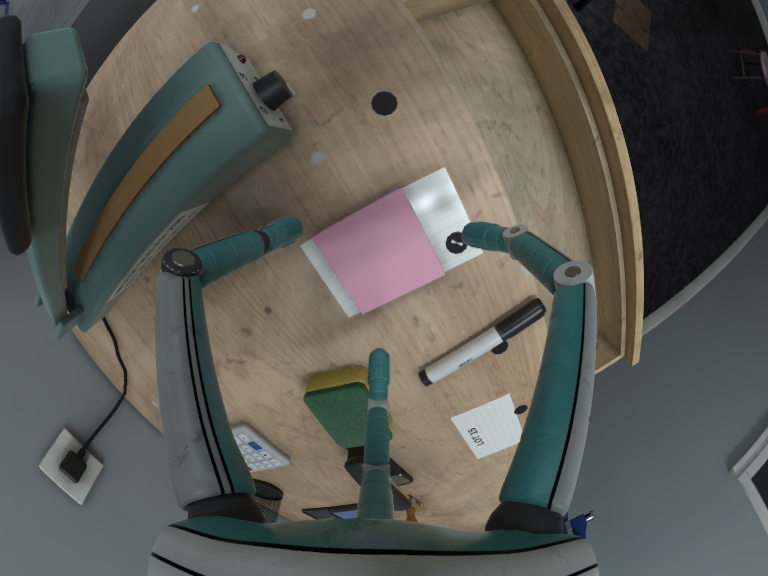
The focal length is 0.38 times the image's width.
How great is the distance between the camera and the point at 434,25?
25.5 centimetres

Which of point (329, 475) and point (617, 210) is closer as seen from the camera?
point (617, 210)

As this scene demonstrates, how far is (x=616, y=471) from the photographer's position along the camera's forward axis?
0.819 meters

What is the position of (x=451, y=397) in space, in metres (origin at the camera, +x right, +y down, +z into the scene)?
(0.075, 0.121, 0.300)

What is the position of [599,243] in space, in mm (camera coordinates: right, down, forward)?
(324, -67, 349)

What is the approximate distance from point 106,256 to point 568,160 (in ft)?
1.774

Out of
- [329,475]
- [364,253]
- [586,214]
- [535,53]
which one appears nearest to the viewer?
[364,253]

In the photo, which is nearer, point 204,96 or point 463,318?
point 204,96

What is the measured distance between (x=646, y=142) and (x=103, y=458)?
2080mm

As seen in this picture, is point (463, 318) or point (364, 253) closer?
point (364, 253)

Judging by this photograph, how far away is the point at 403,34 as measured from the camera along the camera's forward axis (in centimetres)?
15.1

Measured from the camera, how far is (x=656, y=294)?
1.241 meters

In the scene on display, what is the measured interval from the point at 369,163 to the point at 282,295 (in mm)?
133

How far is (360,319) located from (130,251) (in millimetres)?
203

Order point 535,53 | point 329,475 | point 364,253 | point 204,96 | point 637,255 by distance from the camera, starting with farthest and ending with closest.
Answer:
point 329,475
point 637,255
point 535,53
point 364,253
point 204,96

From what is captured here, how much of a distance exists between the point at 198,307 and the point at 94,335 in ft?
1.447

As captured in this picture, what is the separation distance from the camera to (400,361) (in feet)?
0.903

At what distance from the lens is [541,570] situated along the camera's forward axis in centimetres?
2.0

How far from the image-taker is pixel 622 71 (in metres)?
0.732

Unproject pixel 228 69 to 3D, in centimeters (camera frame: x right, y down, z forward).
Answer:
(-8.7, -12.2, 11.3)

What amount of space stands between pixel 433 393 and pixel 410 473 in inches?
7.44

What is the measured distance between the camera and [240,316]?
25.3cm

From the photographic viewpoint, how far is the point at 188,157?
0.133m
